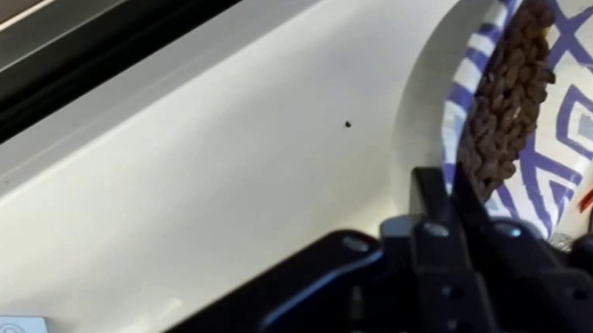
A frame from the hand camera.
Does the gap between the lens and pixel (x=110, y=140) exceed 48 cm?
No
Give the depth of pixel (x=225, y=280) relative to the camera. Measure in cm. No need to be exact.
Approx. 34 cm
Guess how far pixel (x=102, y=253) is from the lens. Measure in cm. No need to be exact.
Approx. 29 cm
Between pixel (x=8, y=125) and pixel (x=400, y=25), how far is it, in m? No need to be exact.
Approx. 0.20 m
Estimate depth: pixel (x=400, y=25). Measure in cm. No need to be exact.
Approx. 30 cm
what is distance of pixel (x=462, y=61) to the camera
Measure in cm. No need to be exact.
Approx. 16 cm
